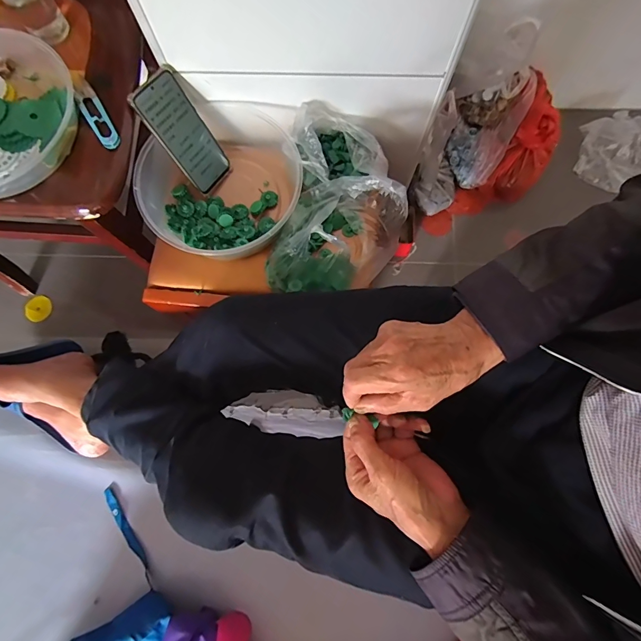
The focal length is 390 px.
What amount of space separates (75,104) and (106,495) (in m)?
0.705

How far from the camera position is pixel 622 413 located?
0.299 metres

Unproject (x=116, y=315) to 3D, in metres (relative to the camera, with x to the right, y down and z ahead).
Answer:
(-0.531, -0.013, 1.008)

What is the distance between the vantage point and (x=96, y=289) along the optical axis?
97.3 centimetres

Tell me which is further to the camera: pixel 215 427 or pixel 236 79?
pixel 236 79

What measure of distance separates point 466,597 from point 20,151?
2.238 feet

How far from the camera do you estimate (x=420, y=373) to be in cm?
32.9

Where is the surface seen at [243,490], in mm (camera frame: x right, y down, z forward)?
(-84, 186, 422)

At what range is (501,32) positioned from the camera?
73.7cm

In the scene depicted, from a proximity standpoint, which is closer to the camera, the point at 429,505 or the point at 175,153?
the point at 429,505

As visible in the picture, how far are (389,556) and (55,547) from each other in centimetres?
74.4

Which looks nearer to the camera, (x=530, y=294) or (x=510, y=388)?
(x=530, y=294)

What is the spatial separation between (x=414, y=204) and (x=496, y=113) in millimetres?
259

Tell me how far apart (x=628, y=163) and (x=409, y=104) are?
640mm

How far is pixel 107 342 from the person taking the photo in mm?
837

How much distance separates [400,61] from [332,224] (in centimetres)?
49.2

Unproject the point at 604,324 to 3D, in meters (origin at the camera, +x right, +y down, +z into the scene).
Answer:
(0.219, 0.003, 0.298)

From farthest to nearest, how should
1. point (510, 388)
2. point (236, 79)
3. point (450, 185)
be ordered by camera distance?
point (450, 185)
point (236, 79)
point (510, 388)

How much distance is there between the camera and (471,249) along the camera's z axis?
93.7cm

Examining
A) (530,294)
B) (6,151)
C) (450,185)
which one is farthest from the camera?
(450,185)

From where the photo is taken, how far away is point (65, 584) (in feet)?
2.482

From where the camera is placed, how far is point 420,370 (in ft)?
1.078

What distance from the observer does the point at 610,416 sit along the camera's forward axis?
1.017 ft
